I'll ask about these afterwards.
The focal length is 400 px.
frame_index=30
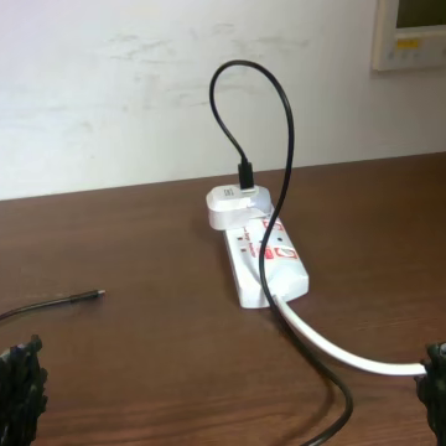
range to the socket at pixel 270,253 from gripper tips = 29.7 centimeters
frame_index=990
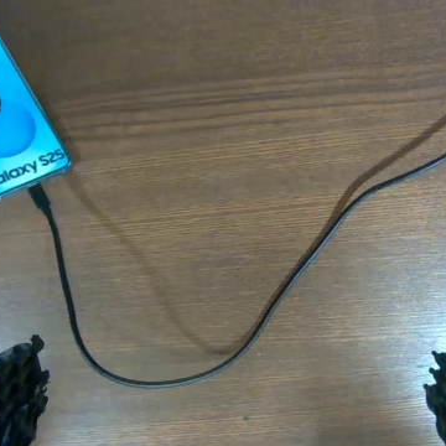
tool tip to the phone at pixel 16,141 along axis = 24.2 centimeters
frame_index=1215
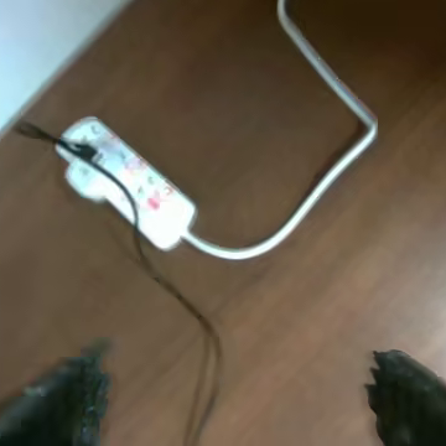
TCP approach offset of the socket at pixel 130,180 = 39.9 centimeters
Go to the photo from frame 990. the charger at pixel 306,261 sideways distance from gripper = right by 5.4 centimeters
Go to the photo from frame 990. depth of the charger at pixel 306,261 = 31.3 centimeters
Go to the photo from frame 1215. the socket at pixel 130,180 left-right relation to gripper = left
